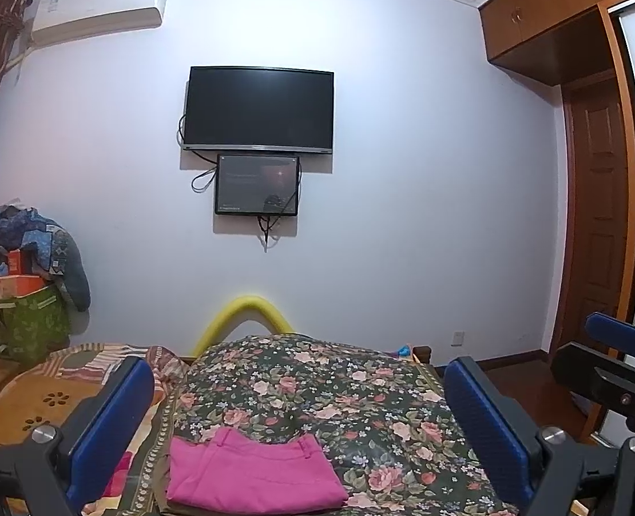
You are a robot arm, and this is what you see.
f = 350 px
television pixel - (x=259, y=110)
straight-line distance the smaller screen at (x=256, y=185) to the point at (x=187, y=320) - 0.8 meters
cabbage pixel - Not in frame
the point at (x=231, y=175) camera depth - 1.6 meters
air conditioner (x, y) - (x=100, y=9)
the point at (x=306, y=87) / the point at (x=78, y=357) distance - 1.6 meters
